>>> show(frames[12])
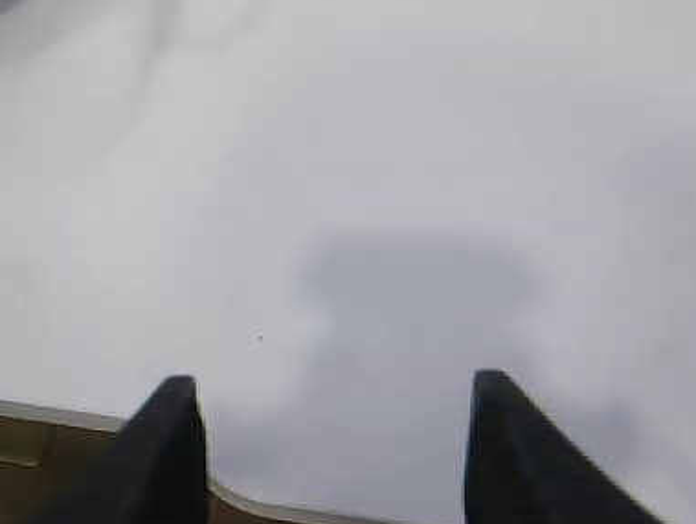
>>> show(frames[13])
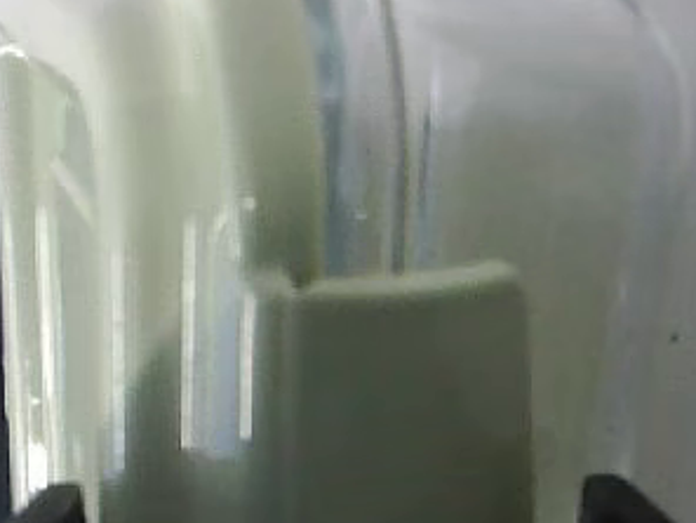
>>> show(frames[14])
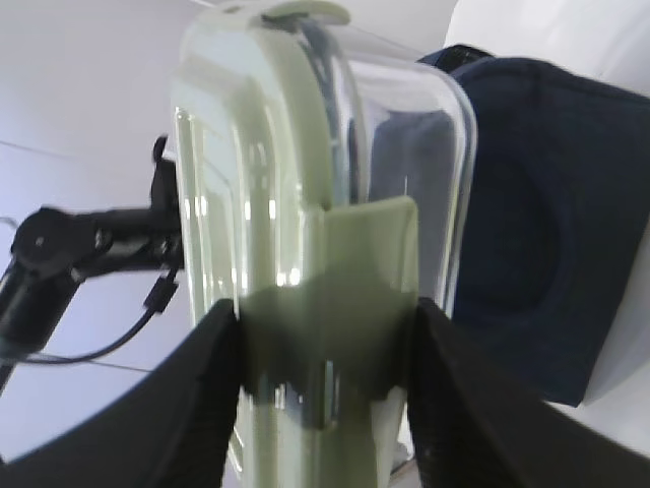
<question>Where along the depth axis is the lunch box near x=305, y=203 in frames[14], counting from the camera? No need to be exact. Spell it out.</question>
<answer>eight centimetres</answer>
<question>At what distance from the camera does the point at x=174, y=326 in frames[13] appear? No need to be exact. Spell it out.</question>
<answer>nine centimetres</answer>
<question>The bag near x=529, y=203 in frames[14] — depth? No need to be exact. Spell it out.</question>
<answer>thirty-three centimetres</answer>
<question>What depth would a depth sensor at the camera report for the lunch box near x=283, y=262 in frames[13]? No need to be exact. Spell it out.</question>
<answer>eight centimetres</answer>
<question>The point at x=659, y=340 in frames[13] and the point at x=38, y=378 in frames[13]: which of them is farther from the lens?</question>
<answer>the point at x=38, y=378 in frames[13]</answer>
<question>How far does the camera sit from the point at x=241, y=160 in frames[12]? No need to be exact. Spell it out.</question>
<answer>forty-two centimetres</answer>
